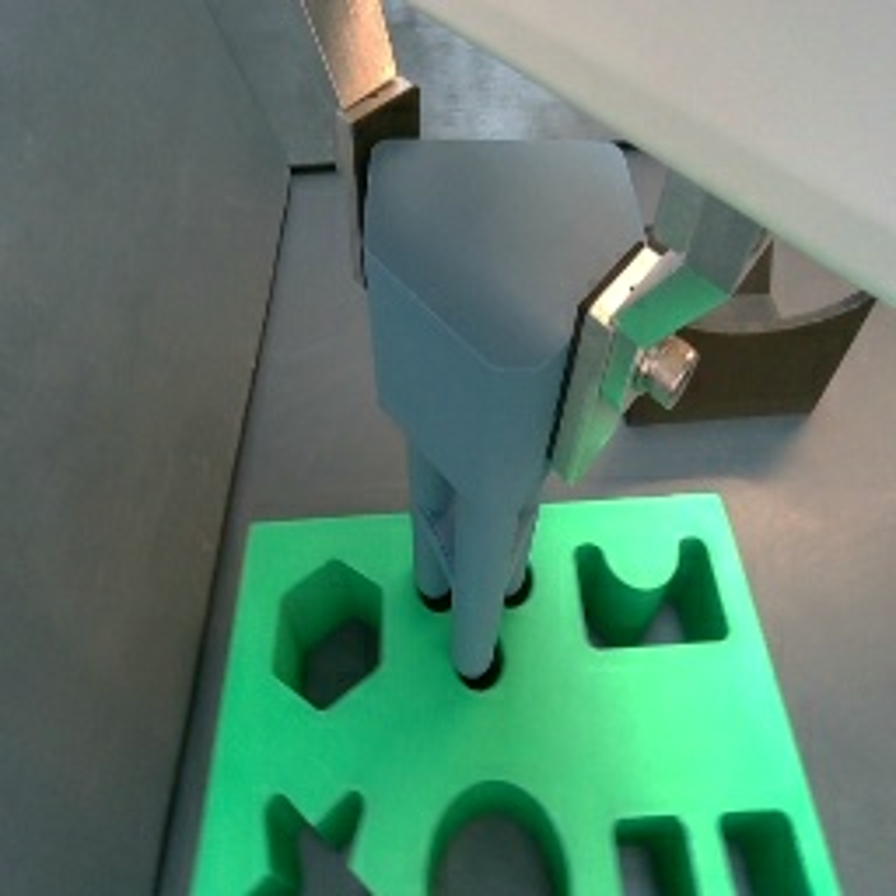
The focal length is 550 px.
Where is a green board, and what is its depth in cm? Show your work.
Position in the image: (635, 705)
Edges: (225, 696), (778, 696)
Span in pixels = 778 - 225 = 553 px
Physical span: about 23.1 cm
Depth = focal length * physical span / span in pixels = 550 * 23.1 / 553 = 23.0 cm
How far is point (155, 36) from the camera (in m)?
0.409
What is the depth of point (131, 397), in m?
0.306
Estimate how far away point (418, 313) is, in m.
0.127
